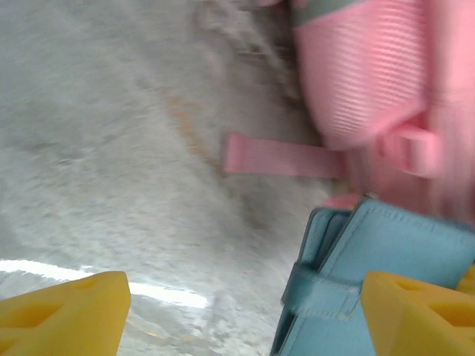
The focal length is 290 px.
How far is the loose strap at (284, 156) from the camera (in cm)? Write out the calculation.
Real span ~ 2.5 cm
Edge pixels: (283, 174), (285, 142)
Span in pixels = sqrt((285 - 283)**2 + (174 - 142)**2) = 32 px
Depth = focal length * real span / span in pixels = 290 * 2.5 / 32 = 22.7 cm
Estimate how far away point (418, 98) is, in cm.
16.2
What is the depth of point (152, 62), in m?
0.165
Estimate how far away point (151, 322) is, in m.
0.189
